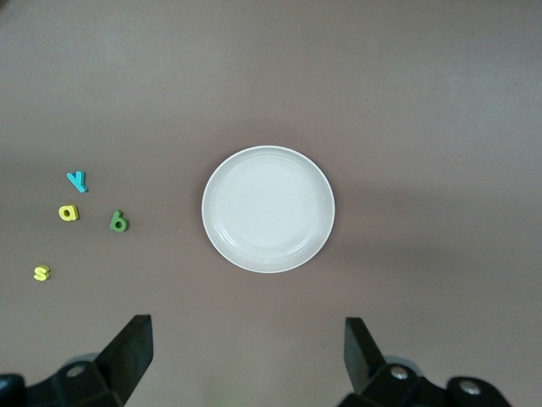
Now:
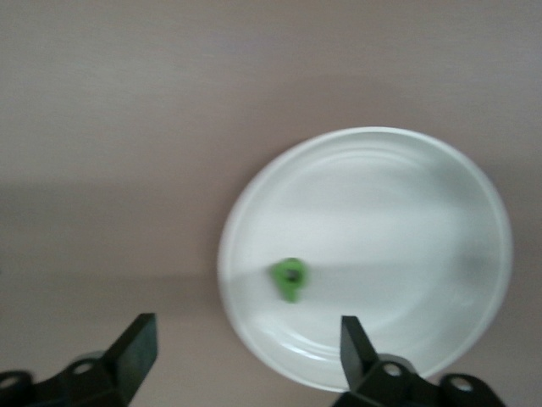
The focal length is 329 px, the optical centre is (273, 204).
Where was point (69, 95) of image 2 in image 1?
[137, 110]
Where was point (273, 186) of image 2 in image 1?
[228, 167]
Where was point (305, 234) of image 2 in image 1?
[242, 192]
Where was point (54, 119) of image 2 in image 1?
[128, 121]
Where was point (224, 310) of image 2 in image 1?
[198, 227]
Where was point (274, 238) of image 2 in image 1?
[227, 192]
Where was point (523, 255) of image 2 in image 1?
[347, 218]
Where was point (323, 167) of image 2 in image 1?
[253, 161]
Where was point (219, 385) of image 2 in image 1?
[191, 267]
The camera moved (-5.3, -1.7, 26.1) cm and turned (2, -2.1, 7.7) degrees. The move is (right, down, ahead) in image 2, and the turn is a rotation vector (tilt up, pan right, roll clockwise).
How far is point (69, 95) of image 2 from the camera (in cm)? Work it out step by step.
Same point in image 1: (137, 110)
Lens distortion: small
With the camera's turn undone = (137, 110) rotated by (-2, 2.1, -7.7) degrees = (142, 141)
Disparity in x = 142 − 69 = 73 px
Pixels from centre = 142 − 273 = -131 px
Depth = (focal length × move right − pixels from centre × move ahead) / disparity = (329 × (-5.3) − (-131) × 26.1) / 73 = (-1743.7 − (-3419.1)) / 73 = 1675.4 / 73 = 23.0 cm
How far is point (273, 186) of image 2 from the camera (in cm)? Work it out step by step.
Same point in image 1: (228, 167)
Lens distortion: small
With the camera's turn undone = (228, 167) rotated by (-2, 2.1, -7.7) degrees = (237, 184)
Disparity in x = 237 − 273 = -36 px
Pixels from centre = 237 − 273 = -36 px
Depth = (focal length × move right − pixels from centre × move ahead) / disparity = (329 × (-5.3) − (-36) × 26.1) / (-36) = (-1743.7 − (-939.6)) / (-36) = -804.1 / (-36) = 22.3 cm
